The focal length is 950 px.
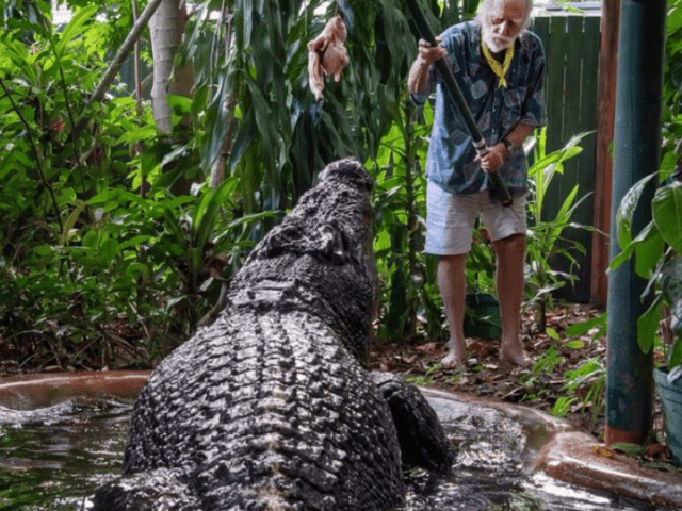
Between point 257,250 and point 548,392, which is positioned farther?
point 548,392

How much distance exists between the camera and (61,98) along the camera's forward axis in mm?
5501

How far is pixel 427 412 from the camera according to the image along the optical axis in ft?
9.68

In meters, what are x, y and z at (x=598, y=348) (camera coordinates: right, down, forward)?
(1.38, 0.50, 5.07)

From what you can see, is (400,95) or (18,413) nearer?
(18,413)

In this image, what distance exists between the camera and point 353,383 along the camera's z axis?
7.50 ft

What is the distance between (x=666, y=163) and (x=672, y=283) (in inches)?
29.8

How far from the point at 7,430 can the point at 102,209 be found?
1848 mm

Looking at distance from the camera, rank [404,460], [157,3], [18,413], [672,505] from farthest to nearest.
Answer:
[157,3], [18,413], [404,460], [672,505]

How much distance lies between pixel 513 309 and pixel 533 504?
2328 millimetres

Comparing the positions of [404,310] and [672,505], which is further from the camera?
[404,310]

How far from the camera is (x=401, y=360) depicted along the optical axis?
5077mm

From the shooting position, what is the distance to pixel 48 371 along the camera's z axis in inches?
182

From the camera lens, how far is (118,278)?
4.70 m

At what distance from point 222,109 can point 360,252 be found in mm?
1512

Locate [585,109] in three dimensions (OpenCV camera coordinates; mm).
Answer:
(2125, -1273, 8246)

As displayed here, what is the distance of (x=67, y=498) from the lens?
7.88ft

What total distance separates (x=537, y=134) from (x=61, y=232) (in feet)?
11.0

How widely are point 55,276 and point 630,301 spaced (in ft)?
10.7

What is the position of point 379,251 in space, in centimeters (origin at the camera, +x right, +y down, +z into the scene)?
(23, -2, 560)

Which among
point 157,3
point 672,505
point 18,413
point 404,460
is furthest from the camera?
point 157,3

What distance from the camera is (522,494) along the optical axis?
2.57 metres

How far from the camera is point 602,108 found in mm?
6920
